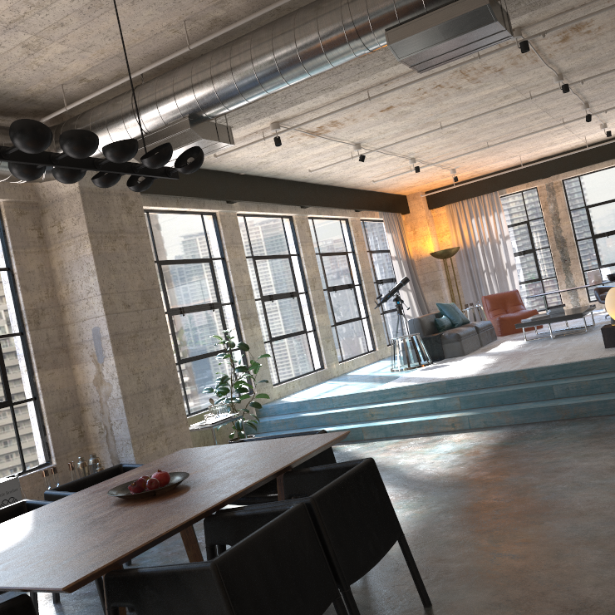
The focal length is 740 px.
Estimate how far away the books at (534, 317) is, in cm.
1096.5
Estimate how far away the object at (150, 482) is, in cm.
386.3
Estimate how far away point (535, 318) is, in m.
10.963
